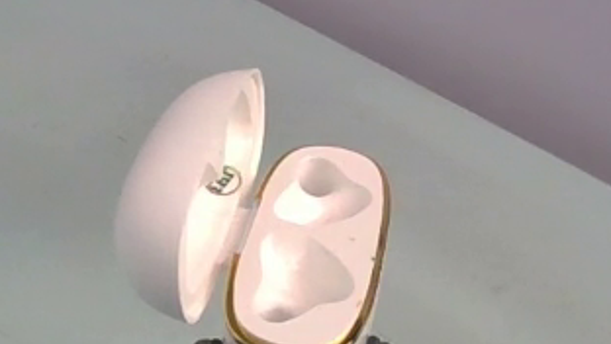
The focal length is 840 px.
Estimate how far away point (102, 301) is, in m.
0.41
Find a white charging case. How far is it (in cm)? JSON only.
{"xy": [294, 229], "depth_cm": 13.8}
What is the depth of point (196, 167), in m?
0.12
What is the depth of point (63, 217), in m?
0.45
